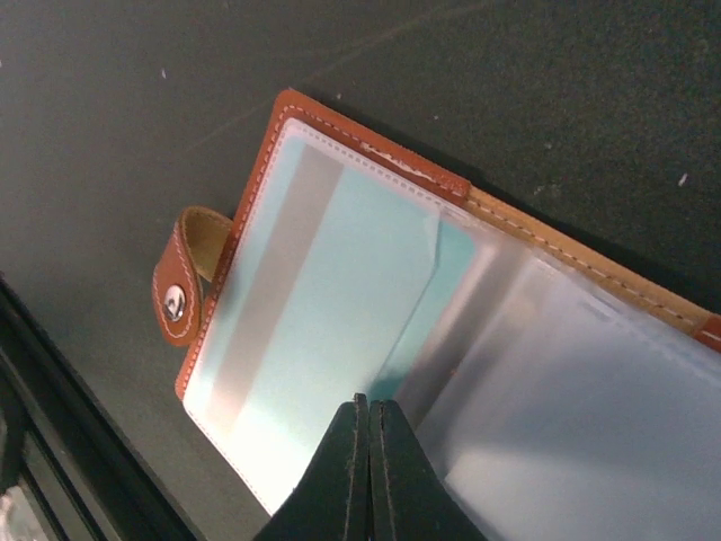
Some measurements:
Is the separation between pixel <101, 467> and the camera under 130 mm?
No.

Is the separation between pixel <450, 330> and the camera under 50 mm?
No.

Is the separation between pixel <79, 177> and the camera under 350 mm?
Yes.

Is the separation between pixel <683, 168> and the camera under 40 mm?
No.

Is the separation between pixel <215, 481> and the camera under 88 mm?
No.

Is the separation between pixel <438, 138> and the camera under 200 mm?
Yes.

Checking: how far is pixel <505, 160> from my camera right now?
85 mm.

